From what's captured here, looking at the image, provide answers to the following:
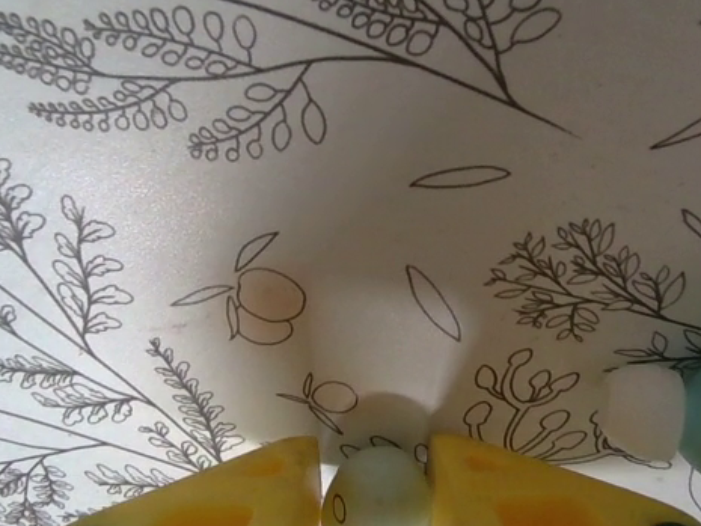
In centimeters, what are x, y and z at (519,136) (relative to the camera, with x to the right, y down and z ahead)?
(1.8, -1.4, 6.3)

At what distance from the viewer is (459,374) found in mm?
84

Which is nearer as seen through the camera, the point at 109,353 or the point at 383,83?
the point at 383,83

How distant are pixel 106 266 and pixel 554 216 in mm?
58

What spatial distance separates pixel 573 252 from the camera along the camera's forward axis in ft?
0.232

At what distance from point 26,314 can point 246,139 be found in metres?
0.045

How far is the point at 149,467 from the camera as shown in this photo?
0.103 m

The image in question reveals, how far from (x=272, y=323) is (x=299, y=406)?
0.016 meters

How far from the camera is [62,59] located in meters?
0.063

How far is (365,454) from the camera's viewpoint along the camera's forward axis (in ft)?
0.295

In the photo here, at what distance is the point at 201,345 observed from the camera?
0.085 metres

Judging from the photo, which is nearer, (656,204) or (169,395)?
(656,204)

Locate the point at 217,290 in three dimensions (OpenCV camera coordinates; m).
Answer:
(-0.018, 0.004, 0.079)

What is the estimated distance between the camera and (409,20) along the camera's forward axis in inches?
2.25

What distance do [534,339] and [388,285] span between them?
0.85 inches

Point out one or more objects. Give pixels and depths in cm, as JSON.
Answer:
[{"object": "earbud", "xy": [377, 511], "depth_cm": 8.5}]

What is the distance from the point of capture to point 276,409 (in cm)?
9.2
